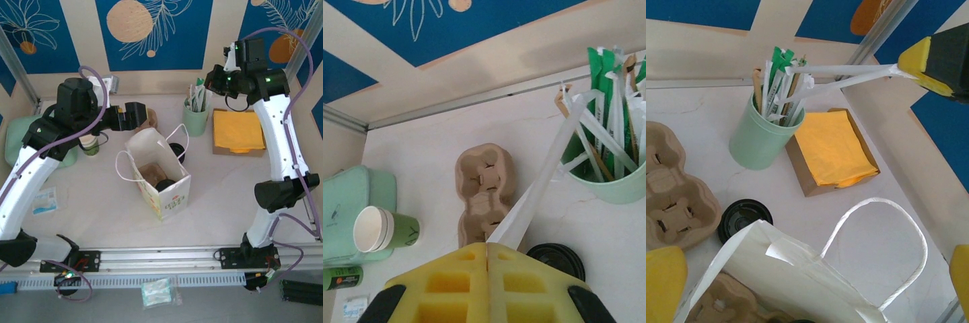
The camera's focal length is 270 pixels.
the loose black lid at 742,218 lateral position vs fingertips ... Left 129 mm.
fingertip advance needed to reach the green tumbler at 752,145 ... 395 mm.
the pulp cup carrier at 654,178 lateral offset from jaws ... Left 235 mm.
forward reach from the jaw tips to the pulp cup carrier at 654,178 ... 264 mm.
the loose black lid at 742,218 z distance from camera ... 466 mm.
the green tumbler at 752,145 left-right relation to gripper ... Left.
